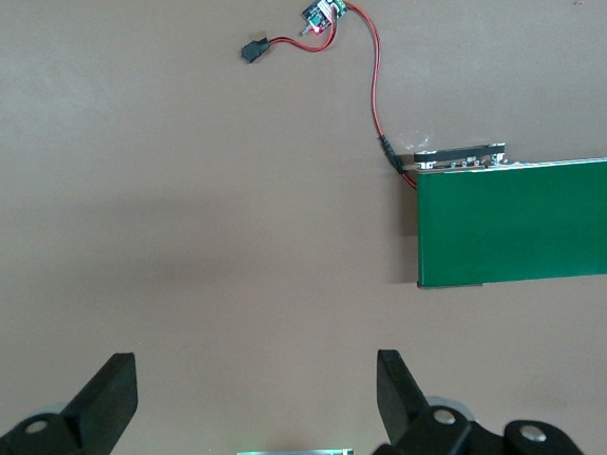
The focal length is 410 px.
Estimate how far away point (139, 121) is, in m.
0.567
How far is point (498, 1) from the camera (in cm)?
52.0
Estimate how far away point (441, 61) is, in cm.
53.8
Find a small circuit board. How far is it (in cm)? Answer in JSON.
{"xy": [318, 14], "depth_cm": 52.4}
